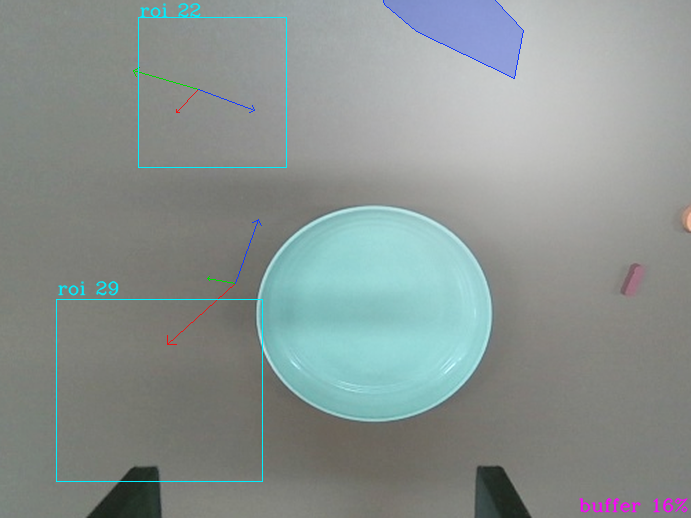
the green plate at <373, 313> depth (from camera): 18 inches
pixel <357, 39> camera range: 16 inches
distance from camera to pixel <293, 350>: 19 inches
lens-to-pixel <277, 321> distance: 18 inches
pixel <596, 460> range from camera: 20 inches
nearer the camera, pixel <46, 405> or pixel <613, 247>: pixel <613, 247>
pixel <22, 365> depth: 20 inches
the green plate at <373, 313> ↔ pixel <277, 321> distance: 3 inches
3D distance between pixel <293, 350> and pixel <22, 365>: 10 inches
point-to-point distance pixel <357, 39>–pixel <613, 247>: 11 inches
